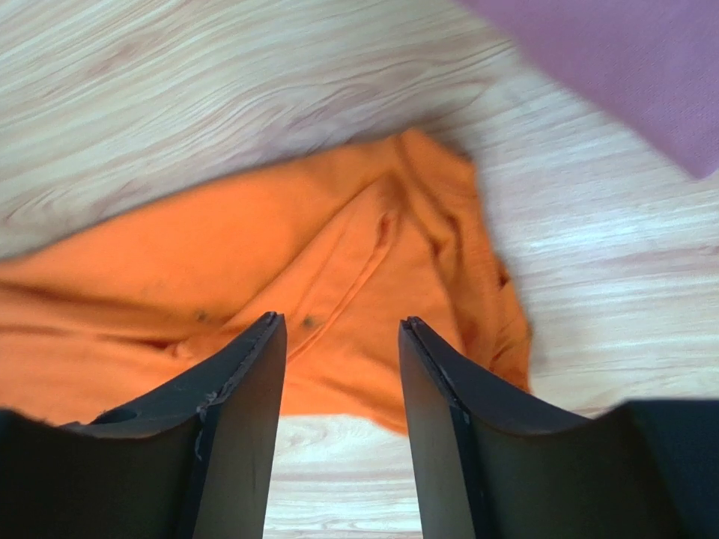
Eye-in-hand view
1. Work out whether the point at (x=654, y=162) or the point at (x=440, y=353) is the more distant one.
the point at (x=654, y=162)
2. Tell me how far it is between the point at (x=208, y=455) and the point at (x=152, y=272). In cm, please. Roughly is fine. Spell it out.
twenty-eight centimetres
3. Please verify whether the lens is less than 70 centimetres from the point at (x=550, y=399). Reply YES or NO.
YES
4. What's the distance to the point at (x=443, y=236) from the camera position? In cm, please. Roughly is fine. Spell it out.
twenty-six centimetres
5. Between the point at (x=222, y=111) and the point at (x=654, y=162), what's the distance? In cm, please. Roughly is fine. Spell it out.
twenty-three centimetres
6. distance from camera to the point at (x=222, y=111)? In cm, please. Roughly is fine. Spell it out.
twenty-seven centimetres
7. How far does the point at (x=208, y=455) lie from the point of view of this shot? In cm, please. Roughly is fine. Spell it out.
seven centimetres
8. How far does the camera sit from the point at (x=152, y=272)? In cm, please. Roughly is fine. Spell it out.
thirty-three centimetres
